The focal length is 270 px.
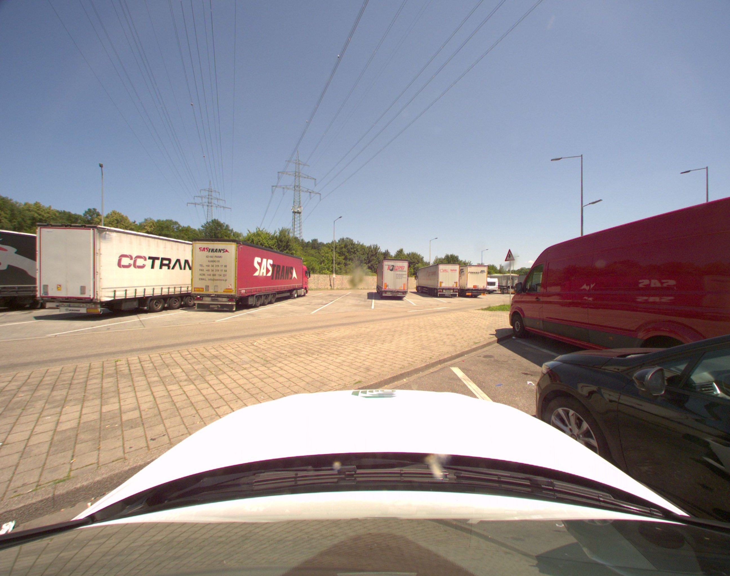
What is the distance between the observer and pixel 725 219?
3089 millimetres

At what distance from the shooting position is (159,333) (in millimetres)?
9137

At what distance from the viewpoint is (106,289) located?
39.1 ft

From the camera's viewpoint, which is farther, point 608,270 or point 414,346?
point 414,346

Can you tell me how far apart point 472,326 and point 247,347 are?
7.08m

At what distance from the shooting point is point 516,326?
8.22 meters

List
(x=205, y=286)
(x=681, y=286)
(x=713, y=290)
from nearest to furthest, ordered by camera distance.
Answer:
(x=713, y=290) → (x=681, y=286) → (x=205, y=286)

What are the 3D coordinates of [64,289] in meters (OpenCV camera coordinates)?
(-12.82, 0.13, 11.48)

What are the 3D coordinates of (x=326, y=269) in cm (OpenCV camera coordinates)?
(-830, -327, 5173)

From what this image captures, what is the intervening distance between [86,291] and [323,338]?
11.5m

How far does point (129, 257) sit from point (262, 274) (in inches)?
272

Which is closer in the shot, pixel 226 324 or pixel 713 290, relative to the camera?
pixel 713 290

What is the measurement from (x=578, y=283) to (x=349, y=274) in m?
49.2

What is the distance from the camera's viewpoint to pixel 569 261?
5781 mm

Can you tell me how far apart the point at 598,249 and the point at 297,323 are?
9.81 meters

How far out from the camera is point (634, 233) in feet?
13.9

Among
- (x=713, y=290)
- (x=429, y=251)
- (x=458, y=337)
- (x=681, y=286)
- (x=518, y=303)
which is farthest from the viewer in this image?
(x=429, y=251)

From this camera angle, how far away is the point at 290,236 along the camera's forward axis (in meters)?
45.5

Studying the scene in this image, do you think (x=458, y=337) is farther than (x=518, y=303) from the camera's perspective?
No

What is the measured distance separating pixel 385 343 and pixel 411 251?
68503 millimetres

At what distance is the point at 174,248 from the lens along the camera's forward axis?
15.7 m

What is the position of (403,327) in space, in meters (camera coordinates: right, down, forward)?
(1.10, 1.35, 9.03)

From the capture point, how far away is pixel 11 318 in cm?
1213
